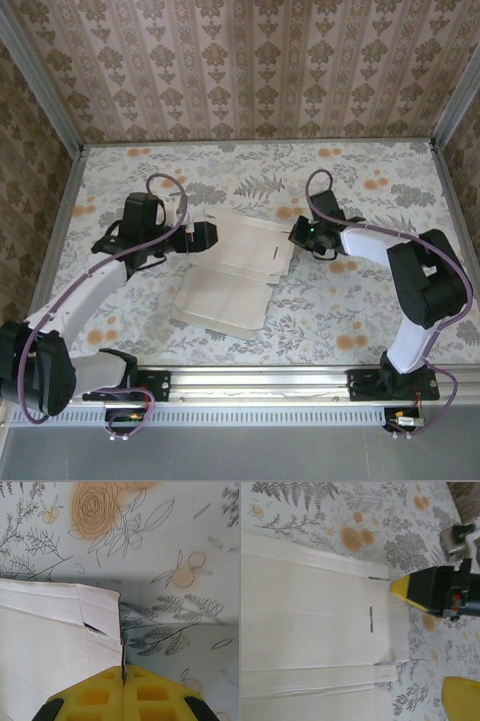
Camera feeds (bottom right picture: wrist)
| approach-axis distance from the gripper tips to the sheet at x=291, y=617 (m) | 0.16 |
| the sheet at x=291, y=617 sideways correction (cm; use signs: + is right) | -5 |
